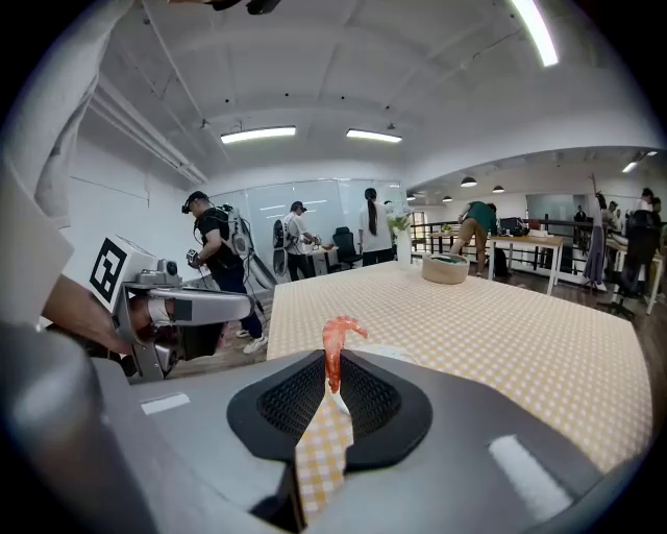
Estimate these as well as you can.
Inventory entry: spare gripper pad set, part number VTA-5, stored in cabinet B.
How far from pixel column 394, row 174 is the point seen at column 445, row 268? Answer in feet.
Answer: approx. 15.3 feet
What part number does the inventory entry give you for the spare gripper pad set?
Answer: VTA-5
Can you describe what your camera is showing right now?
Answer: My gripper is holding a pinkish-orange shrimp and a piece of yellow-and-white checked material in front of a table with a checked cloth, with several people standing and working in a bright open room behind it.
